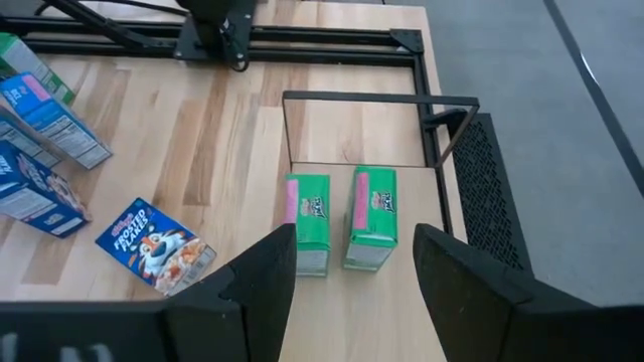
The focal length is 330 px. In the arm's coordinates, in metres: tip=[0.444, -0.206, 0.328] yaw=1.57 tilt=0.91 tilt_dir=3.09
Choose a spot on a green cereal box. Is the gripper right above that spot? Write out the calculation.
Green cereal box: at (374, 220)
Where the gripper would land: (319, 338)
Error right in the image ~ 0.040 m
Error up in the image ~ 0.078 m
Image right, in the arm's axes = (cos(yaw), sin(yaw)) = (cos(1.57), sin(1.57)) = (0.001, 1.000)
Image up, in the arm's axes = (-sin(yaw), cos(yaw)) = (-1.000, 0.001)
Move = error right * image right + error up * image up = 0.040 * (0.001, 1.000) + 0.078 * (-1.000, 0.001) = (-0.078, 0.040) m
Goal = tip + move = (0.444, -0.206) + (-0.078, 0.040) = (0.366, -0.166) m
Distance to move = sqrt((-0.078)**2 + 0.040**2) = 0.088 m
Lined up (within 0.02 m)? 0.088 >= 0.02, so no
